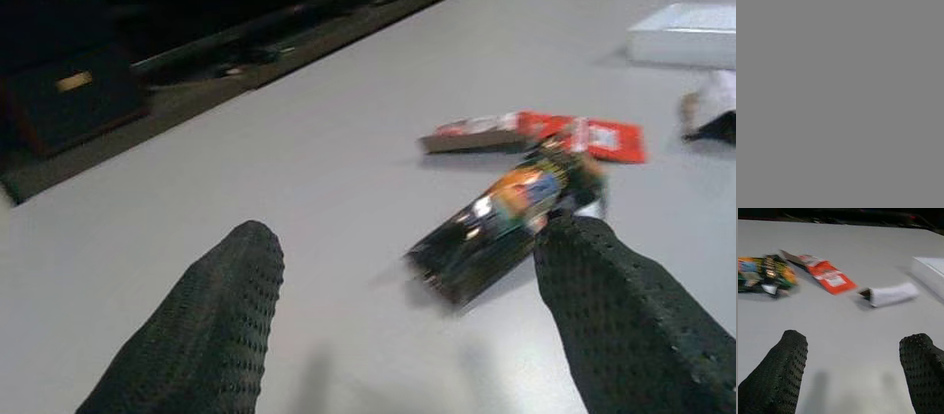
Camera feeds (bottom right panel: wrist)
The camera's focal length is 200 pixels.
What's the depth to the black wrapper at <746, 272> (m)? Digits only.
0.246

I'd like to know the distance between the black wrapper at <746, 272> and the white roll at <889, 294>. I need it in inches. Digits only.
7.4

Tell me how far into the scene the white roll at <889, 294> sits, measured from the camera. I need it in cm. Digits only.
27.7

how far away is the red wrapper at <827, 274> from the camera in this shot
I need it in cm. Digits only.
31.9

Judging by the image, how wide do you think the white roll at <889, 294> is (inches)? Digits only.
1.0

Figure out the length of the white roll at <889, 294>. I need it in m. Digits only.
0.087

